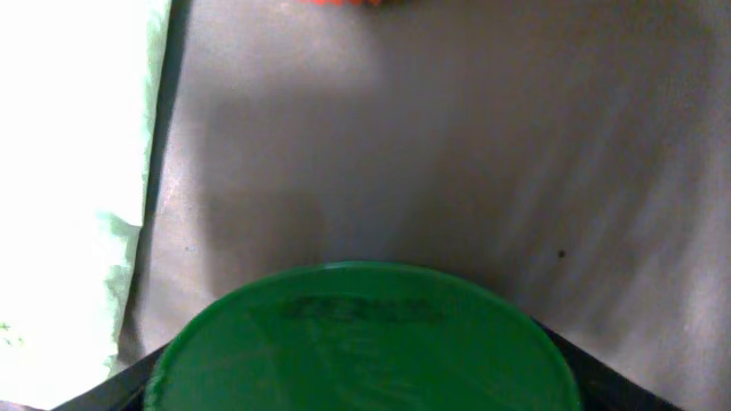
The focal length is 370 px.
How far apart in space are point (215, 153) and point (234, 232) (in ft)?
0.071

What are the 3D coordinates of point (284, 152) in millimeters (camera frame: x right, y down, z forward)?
(-21, -13, 92)

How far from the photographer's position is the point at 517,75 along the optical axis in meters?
0.080

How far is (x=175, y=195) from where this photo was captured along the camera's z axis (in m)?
0.100

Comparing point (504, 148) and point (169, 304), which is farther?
point (169, 304)

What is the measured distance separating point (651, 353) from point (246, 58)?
0.398 ft

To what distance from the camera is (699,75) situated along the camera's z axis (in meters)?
0.074

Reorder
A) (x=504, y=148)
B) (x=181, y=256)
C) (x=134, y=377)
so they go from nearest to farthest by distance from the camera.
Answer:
(x=134, y=377)
(x=504, y=148)
(x=181, y=256)

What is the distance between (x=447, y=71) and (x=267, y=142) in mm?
46

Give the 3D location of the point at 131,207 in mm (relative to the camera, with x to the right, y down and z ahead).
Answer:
(-60, 0, 94)

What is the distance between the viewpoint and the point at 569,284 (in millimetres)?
90

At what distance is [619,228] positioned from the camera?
84 millimetres

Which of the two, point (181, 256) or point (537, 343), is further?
point (181, 256)

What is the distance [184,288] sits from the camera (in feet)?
0.354

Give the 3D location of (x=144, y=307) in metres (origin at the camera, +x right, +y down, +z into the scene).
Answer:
(-0.067, 0.031, 0.111)

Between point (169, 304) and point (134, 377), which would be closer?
point (134, 377)

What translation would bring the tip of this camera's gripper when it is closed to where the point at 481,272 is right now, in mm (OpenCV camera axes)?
(29, -17, -3)

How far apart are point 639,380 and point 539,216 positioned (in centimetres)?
5.0

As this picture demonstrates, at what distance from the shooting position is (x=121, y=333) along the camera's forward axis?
0.111 metres

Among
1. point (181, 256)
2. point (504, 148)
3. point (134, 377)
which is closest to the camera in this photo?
point (134, 377)

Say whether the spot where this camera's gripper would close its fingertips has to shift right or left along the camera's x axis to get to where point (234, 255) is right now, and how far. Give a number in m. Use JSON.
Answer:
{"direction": "left", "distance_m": 0.036}

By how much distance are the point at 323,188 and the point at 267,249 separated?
2.4 centimetres

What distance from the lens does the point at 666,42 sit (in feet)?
0.242

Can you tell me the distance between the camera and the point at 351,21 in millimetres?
81

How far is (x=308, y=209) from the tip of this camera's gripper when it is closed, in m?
0.036

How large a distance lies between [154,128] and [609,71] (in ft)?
0.350
